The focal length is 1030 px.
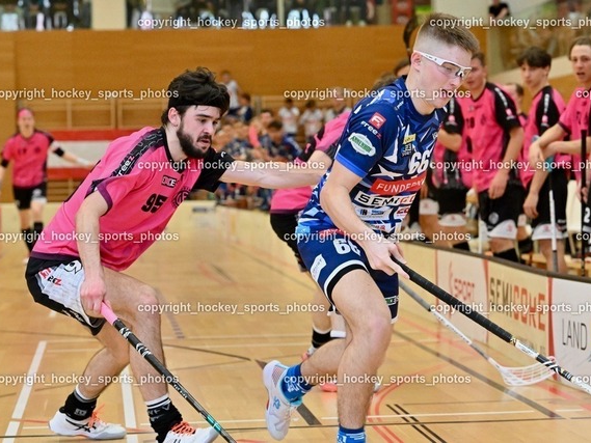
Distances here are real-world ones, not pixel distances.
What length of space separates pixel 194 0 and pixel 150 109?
3.47 metres

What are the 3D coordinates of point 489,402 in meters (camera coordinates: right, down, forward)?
(1.16, 1.08, 6.18)

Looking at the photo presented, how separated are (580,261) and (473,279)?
183cm

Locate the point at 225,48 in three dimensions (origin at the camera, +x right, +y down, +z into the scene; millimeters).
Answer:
(-1871, -4663, 27783)

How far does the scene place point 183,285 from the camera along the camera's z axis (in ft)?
42.4

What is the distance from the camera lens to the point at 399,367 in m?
7.35

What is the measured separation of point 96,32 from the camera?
27625mm

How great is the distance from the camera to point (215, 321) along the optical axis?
9.91 m

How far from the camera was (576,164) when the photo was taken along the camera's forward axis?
29.1 ft

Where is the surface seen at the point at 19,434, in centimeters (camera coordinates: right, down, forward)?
(-146, 113, 548)

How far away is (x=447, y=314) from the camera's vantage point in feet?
29.2

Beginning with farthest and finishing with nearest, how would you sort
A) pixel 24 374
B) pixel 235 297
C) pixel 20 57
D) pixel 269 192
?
pixel 20 57 → pixel 269 192 → pixel 235 297 → pixel 24 374

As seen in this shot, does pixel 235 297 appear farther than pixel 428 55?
Yes

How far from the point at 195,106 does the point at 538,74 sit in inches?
186

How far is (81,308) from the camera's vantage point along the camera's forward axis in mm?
4806

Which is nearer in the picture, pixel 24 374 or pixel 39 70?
pixel 24 374

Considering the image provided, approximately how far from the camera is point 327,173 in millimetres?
4694

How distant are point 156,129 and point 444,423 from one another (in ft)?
7.32

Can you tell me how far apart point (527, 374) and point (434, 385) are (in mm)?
602

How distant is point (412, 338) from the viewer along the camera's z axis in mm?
8594

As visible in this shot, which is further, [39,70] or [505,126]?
[39,70]

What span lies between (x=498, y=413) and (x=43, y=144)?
38.5 feet

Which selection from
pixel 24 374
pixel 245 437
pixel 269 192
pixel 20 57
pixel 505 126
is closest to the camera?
pixel 245 437
